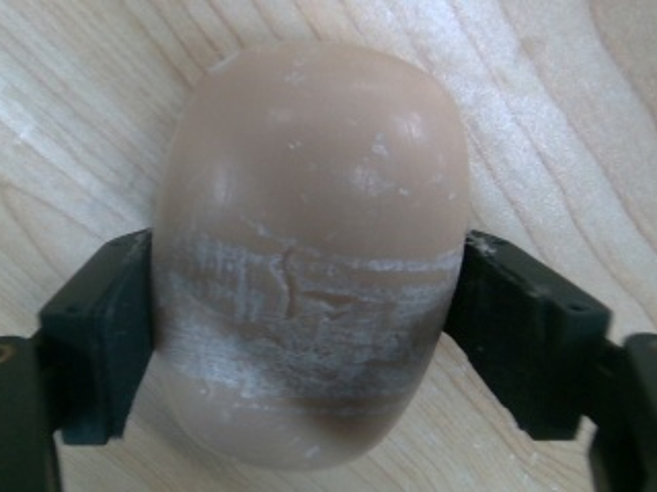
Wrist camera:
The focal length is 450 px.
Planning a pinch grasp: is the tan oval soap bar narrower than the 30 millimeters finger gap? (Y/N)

N

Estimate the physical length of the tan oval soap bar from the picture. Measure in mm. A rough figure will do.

78 millimeters

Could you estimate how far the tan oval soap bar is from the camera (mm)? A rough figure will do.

70 millimeters

